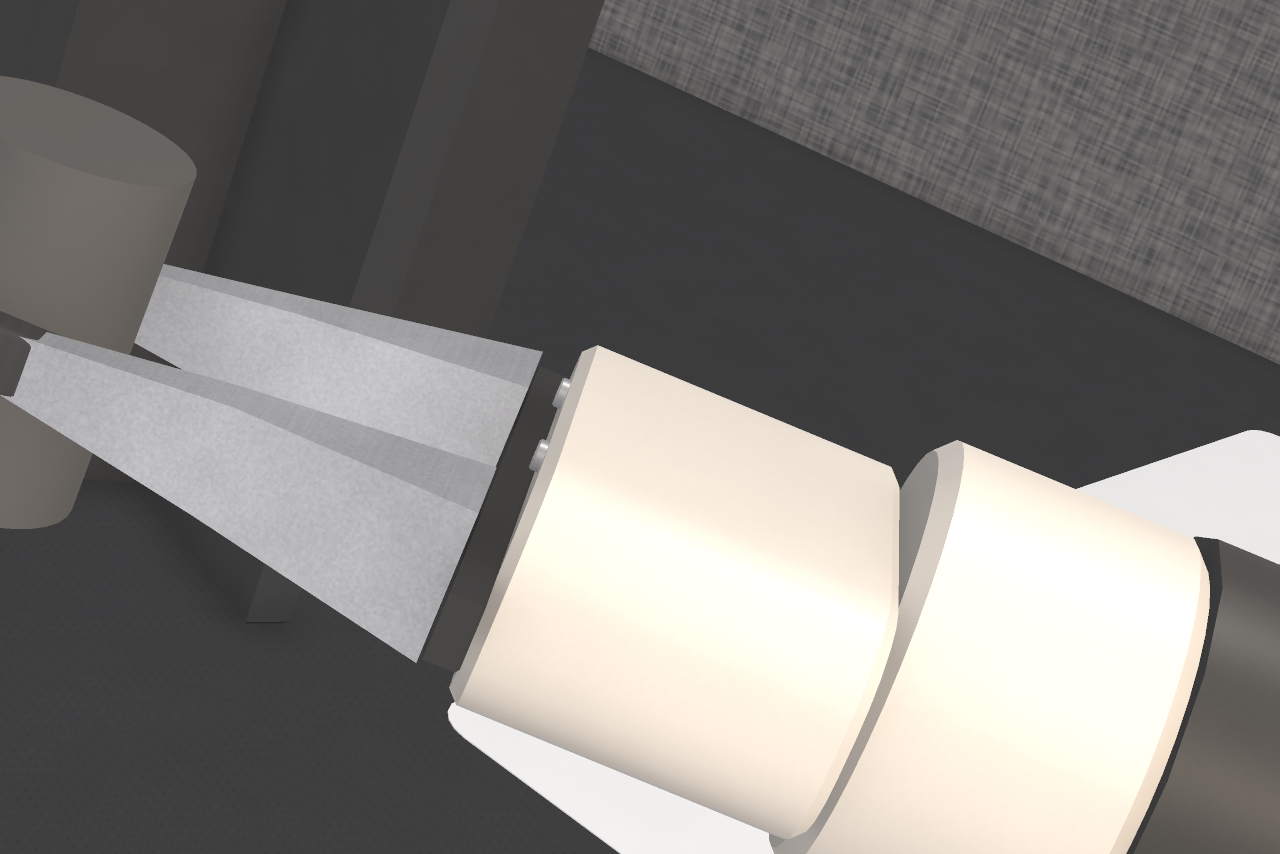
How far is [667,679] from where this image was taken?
47.4cm

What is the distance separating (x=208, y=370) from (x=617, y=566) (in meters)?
0.10

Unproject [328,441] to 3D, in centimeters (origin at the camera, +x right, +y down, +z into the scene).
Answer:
(-4.6, 0.2, 48.2)

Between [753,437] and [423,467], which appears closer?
[423,467]

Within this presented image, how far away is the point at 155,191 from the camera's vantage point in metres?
0.50

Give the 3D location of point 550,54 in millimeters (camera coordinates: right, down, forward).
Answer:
(-67, -278, 2450)

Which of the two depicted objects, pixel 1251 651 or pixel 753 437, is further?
pixel 753 437

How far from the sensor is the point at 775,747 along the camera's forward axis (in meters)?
0.48

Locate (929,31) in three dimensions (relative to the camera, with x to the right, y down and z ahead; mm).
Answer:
(319, -436, 3614)

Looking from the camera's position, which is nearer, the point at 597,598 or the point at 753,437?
the point at 597,598

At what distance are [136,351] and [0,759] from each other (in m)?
0.42

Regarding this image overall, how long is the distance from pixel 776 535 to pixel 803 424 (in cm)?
250.5

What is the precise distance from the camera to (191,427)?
486 millimetres

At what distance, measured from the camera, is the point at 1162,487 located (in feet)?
2.97

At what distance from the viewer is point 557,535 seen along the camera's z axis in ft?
1.55

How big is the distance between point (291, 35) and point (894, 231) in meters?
1.35

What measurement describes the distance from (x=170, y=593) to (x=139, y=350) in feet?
0.62

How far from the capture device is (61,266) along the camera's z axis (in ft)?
1.62

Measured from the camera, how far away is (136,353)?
239.9 centimetres

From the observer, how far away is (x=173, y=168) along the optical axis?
0.51 meters

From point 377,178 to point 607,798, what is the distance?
5.153 ft
